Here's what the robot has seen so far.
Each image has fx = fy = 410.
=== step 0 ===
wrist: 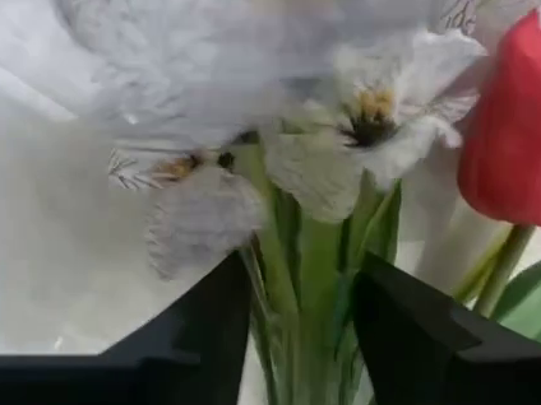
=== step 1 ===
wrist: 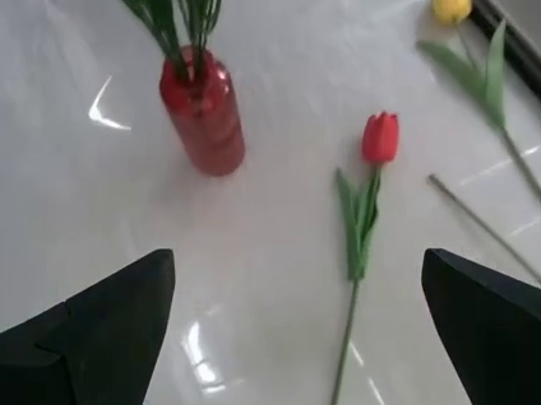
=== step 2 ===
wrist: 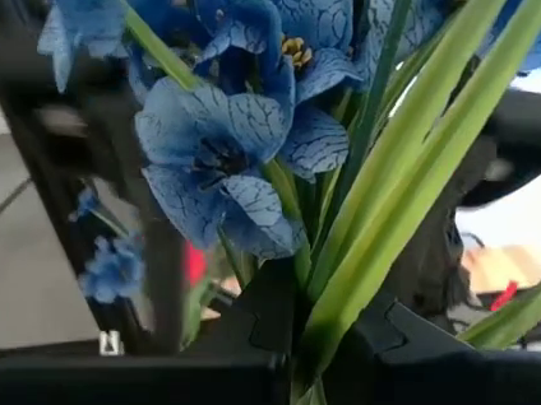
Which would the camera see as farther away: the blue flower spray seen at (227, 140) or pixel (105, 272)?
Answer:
Pixel (105, 272).
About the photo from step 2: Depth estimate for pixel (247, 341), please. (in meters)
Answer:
0.061 metres.
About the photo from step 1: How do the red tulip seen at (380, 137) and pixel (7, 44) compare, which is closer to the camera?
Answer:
The red tulip seen at (380, 137).
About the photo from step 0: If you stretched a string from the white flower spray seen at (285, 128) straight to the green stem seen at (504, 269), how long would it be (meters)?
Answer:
0.071 metres.
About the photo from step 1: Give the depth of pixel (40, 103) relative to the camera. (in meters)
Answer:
0.416 metres.
